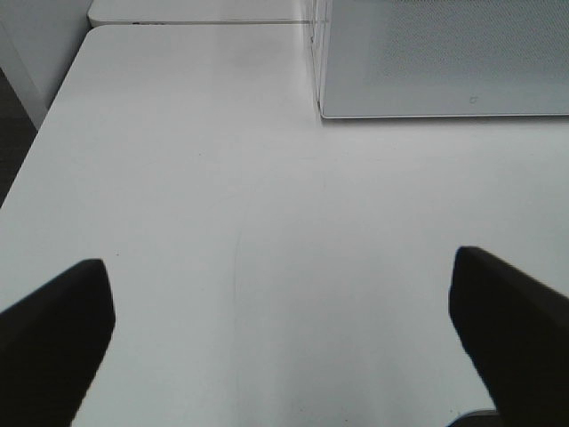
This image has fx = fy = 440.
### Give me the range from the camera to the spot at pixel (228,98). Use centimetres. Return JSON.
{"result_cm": 57.9}

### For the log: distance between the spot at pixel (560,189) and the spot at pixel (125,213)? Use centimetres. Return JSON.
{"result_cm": 46.2}

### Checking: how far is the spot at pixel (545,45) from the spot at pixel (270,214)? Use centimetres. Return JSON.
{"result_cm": 33.6}

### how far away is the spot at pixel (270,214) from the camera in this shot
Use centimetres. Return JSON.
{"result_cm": 45.5}

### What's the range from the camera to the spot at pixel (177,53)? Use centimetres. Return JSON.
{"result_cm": 64.7}

